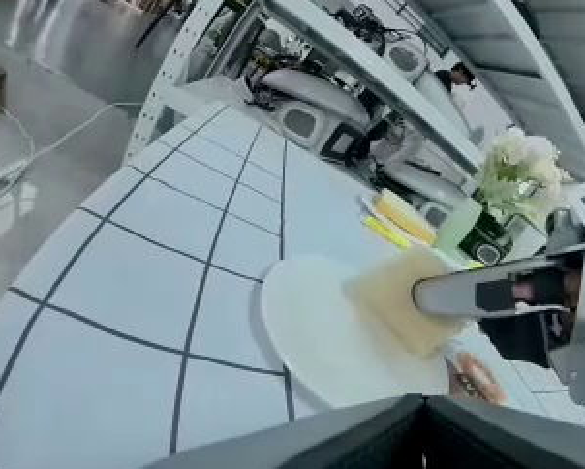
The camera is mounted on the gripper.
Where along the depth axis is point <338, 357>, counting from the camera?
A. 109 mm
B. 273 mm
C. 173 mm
C
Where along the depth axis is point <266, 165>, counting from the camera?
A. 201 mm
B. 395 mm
B
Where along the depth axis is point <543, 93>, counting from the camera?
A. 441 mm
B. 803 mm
B
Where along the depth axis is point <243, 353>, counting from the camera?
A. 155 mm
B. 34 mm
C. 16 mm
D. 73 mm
A
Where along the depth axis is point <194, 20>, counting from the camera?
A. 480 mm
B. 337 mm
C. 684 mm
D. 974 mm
C
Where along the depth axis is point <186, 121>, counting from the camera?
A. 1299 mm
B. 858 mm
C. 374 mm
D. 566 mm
C
